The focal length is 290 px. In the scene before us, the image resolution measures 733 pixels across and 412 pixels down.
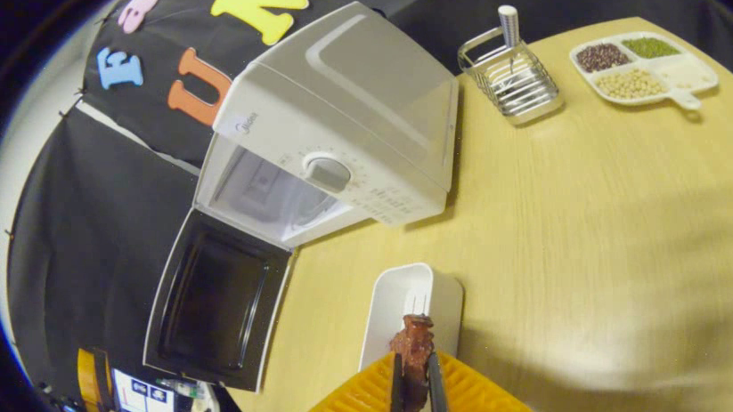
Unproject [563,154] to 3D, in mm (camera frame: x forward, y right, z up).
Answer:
(214, 177, 61)

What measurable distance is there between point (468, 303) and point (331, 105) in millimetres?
220

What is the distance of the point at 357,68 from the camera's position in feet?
0.85

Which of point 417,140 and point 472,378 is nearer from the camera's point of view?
point 472,378

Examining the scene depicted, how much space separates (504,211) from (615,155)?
0.12 m

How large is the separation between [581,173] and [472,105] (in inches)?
8.98

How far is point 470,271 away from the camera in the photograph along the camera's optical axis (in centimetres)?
23.4

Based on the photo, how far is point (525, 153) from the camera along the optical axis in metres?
0.25

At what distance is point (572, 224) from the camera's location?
17.7 cm

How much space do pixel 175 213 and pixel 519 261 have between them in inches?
50.61

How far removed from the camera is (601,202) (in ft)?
0.54

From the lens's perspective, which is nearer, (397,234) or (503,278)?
(503,278)

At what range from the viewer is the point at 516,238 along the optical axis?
0.21 meters

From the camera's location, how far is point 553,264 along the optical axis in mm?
174

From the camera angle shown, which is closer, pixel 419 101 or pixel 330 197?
pixel 419 101

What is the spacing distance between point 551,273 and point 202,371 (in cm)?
60.6

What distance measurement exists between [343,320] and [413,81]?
356 mm

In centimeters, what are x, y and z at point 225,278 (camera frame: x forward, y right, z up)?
(50.8, -28.8, -15.4)

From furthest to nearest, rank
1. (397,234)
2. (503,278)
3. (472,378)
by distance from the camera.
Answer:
(397,234)
(503,278)
(472,378)

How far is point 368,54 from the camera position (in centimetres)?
28.0

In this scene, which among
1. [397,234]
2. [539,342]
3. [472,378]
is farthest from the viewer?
[397,234]

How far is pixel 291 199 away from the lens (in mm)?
629

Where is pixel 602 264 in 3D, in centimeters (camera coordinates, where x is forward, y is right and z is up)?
(14.2, 16.0, -4.0)
